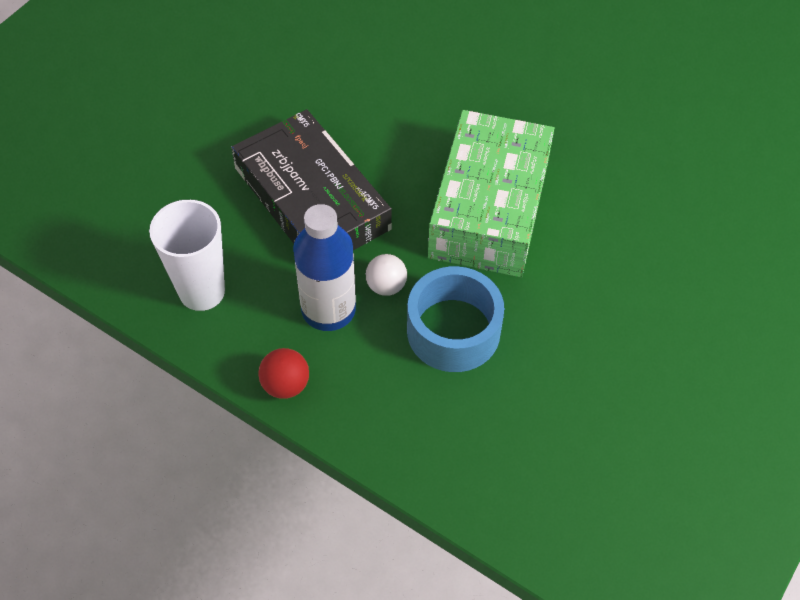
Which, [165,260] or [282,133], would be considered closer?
[165,260]

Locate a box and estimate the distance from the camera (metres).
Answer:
(490,193), 1.145 metres

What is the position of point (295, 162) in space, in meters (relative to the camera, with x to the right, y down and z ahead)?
(-0.113, -0.149, 1.196)

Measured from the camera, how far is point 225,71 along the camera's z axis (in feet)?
4.333

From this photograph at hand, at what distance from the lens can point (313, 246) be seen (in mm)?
1024

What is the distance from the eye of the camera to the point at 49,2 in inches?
54.38

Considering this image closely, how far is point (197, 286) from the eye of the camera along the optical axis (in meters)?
1.094

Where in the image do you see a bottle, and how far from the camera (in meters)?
(325, 270), 1.036 meters

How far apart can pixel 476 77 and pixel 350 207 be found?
270mm

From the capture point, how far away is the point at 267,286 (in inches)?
45.55

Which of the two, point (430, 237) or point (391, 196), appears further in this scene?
point (391, 196)

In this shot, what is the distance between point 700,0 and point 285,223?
0.623 m

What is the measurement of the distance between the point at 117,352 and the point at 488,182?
1156 mm

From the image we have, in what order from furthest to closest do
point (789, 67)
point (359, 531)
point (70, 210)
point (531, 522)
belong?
point (359, 531) → point (789, 67) → point (70, 210) → point (531, 522)

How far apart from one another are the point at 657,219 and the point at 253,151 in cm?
44.9

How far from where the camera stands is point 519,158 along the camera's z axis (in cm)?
117.1

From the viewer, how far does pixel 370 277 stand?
1127mm

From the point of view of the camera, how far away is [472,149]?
3.861 feet

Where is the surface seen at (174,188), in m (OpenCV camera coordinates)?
(-0.251, -0.124, 1.225)
